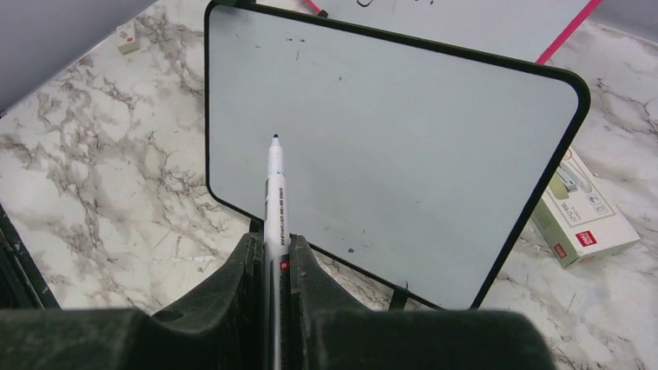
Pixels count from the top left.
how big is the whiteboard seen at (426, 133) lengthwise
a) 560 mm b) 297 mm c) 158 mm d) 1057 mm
b
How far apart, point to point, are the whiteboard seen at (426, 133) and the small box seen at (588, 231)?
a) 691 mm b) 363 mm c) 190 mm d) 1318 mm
c
